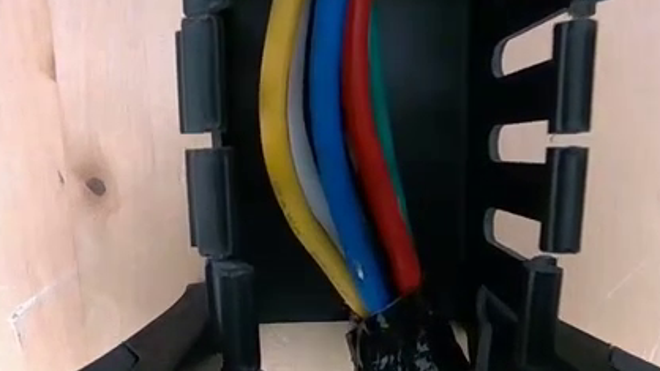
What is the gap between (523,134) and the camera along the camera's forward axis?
0.343 feet

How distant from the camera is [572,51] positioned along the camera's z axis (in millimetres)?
69

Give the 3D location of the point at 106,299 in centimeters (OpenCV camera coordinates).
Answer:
(-4.6, 2.3, 10.2)

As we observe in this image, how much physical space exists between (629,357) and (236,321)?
5.7 centimetres

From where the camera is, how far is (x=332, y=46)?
86 millimetres

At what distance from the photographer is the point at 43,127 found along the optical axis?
9.9 centimetres

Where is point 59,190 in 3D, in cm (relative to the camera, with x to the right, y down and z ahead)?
(-5.4, 0.1, 9.9)

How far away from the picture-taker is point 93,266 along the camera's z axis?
0.10m

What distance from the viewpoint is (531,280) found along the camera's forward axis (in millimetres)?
76

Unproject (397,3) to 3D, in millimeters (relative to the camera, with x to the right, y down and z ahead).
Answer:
(12, -33, 97)

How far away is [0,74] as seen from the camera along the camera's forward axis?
0.319 feet

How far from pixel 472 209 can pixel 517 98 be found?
0.077 feet

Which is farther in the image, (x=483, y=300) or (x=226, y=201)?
(x=483, y=300)

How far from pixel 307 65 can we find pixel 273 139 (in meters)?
0.01

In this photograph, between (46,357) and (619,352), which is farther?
(46,357)

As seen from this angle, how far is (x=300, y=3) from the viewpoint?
85 millimetres

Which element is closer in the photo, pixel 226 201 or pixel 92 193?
pixel 226 201

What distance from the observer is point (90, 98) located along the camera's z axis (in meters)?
0.10

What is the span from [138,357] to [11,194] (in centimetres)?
5.3

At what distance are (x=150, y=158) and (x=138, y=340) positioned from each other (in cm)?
3.9

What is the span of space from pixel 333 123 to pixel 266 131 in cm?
1.1
